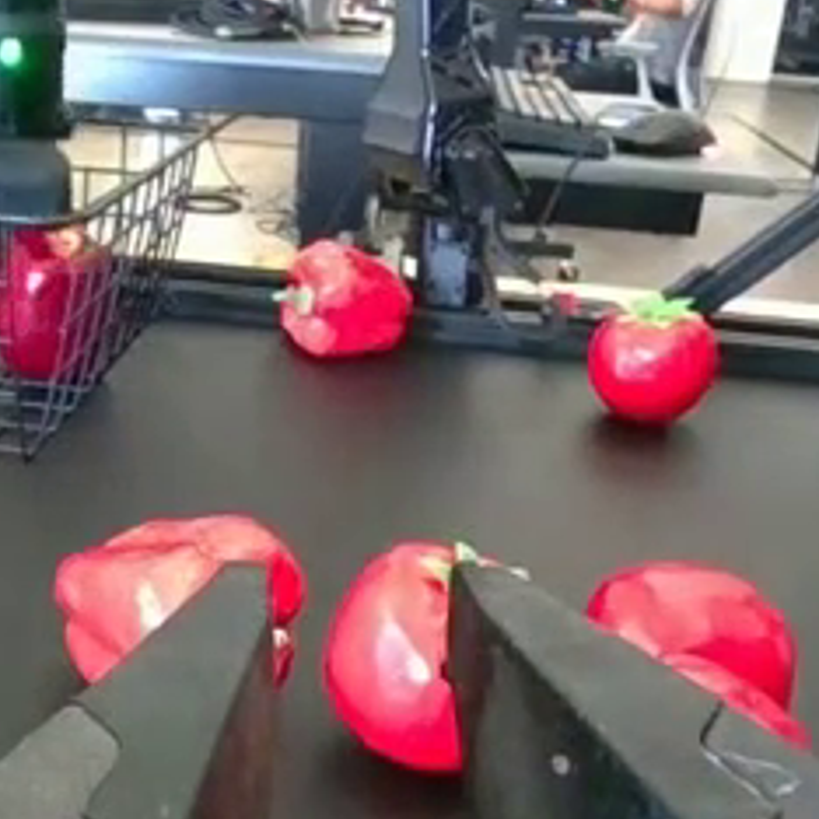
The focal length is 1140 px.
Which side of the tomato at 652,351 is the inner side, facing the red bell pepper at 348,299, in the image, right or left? left
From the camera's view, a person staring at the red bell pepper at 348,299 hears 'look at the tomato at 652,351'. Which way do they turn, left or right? right
